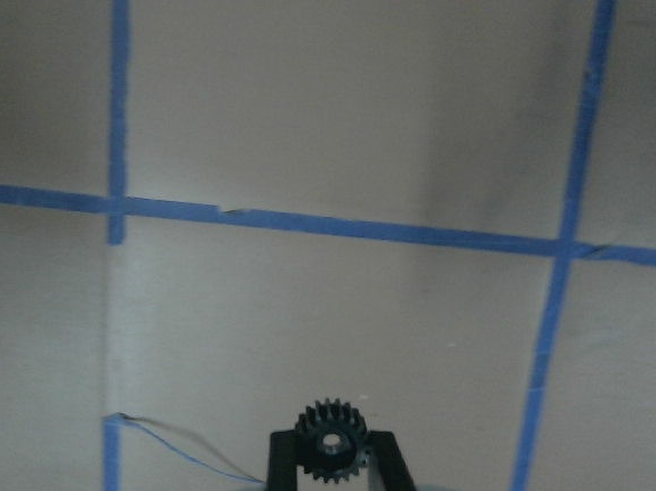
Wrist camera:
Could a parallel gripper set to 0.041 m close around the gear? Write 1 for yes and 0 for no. 1
